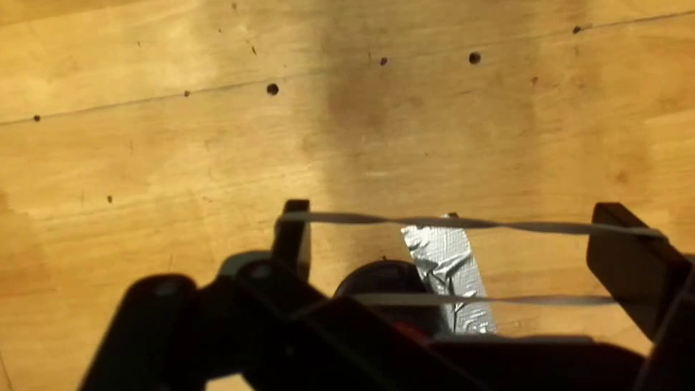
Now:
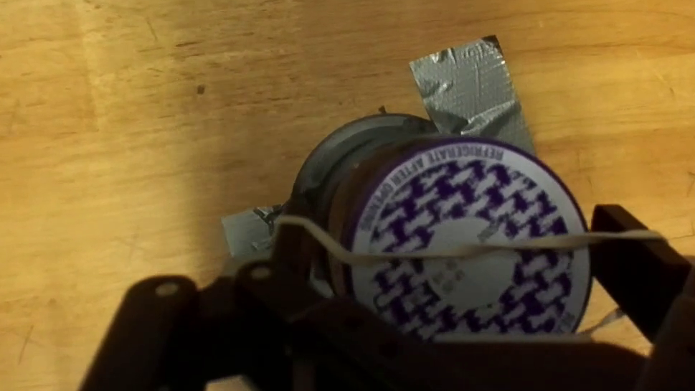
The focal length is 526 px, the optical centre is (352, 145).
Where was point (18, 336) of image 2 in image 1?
hidden
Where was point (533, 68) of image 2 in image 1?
[482, 231]
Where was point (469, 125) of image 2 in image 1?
[438, 267]
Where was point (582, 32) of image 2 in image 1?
[517, 208]
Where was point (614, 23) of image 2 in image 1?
[540, 201]
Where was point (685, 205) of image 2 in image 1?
[580, 313]
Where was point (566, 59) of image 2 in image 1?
[505, 225]
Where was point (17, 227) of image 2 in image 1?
hidden
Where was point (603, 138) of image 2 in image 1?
[528, 273]
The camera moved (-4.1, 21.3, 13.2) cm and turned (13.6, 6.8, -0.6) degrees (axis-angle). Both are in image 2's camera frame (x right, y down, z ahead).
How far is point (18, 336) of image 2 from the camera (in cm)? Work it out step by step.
Match in image 1: hidden, so can't triangulate
Estimated depth ≈ 25.3 cm
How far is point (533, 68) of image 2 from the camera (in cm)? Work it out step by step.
Match in image 1: (482, 231)
Lens distortion: small
Corrected for the turn = (482, 231) rotated by (-13.6, -6.8, 0.6) degrees = (422, 365)
Disparity in y = 365 - 68 = 297 px
Pixels from centre = 365 - 145 = 220 px
Depth = (focal length * move down - pixels from centre * move ahead) / disparity = (526 * 21.3 - 220 * 13.2) / 297 = (11203.8 - 2904) / 297 = 8299.8 / 297 = 27.9 cm
